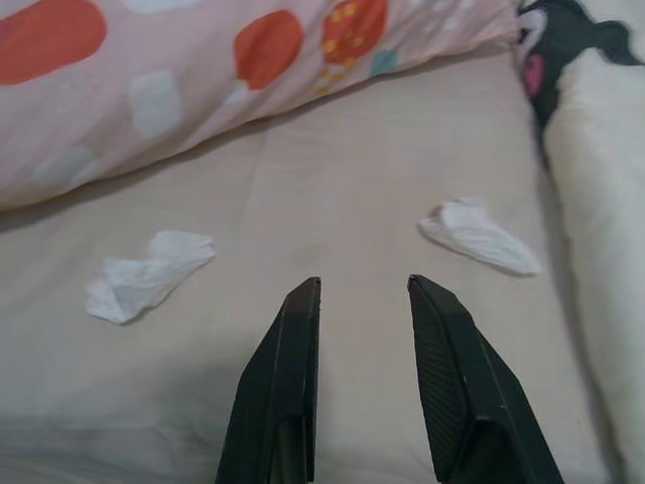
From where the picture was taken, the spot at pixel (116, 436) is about 239 mm away.
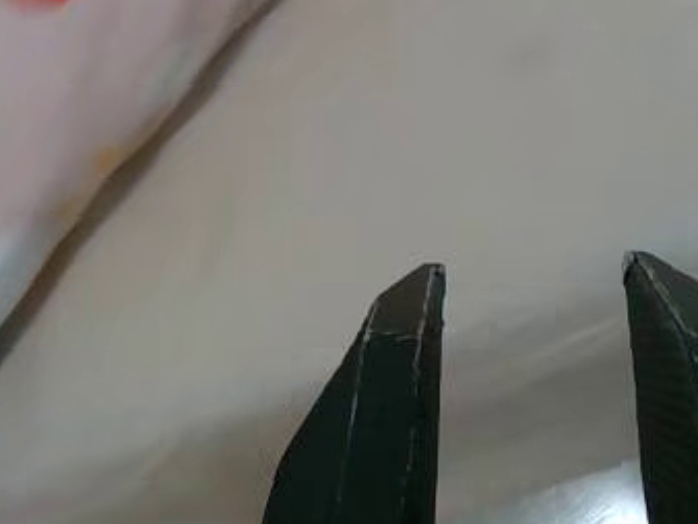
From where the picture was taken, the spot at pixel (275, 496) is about 76 mm away.
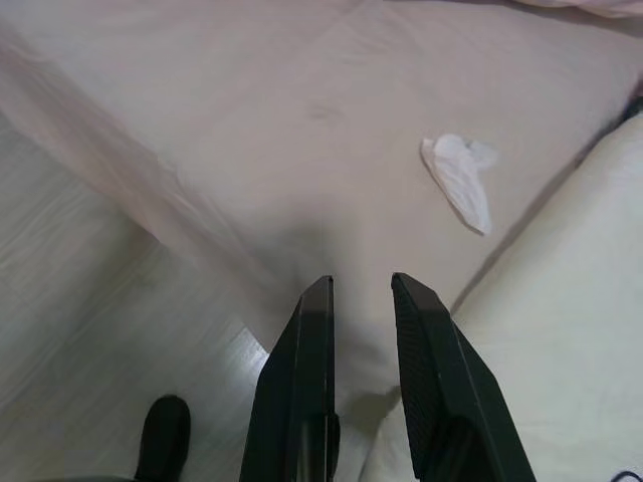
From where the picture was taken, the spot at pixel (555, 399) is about 256 mm away.
